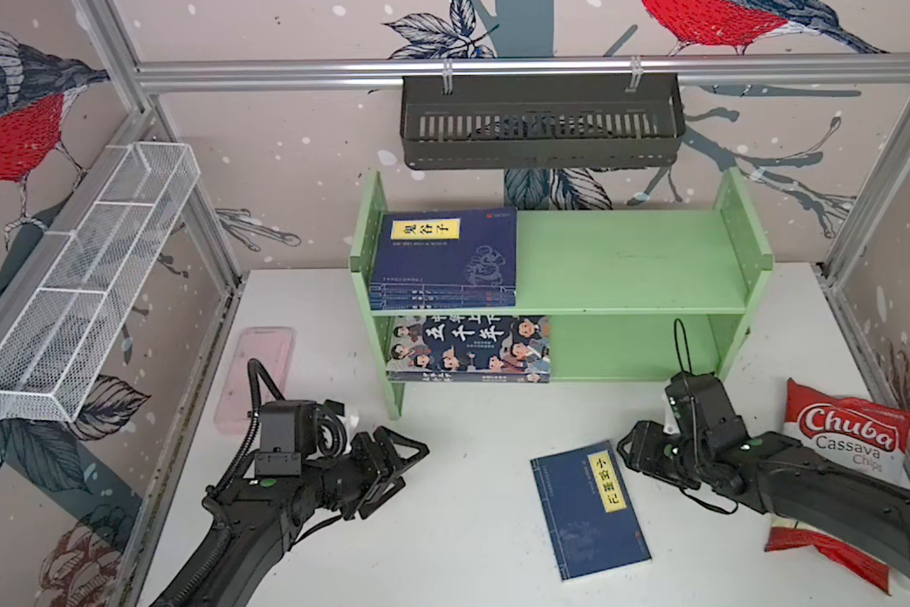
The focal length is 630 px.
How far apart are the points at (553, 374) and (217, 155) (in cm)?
67.8
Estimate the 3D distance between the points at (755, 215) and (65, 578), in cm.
99.3
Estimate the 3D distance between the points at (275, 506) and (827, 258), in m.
1.11
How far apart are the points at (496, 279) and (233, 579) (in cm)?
44.5
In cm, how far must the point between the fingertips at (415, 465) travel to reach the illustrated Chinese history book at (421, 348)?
17.1
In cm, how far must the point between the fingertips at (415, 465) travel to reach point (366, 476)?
10.5
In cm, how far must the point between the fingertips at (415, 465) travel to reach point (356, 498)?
10.9
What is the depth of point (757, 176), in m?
1.12
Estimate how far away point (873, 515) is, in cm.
51.8
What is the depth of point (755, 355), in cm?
109.4
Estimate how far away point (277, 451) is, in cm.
68.1
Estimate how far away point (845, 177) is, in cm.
111.4
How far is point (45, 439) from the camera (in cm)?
78.6
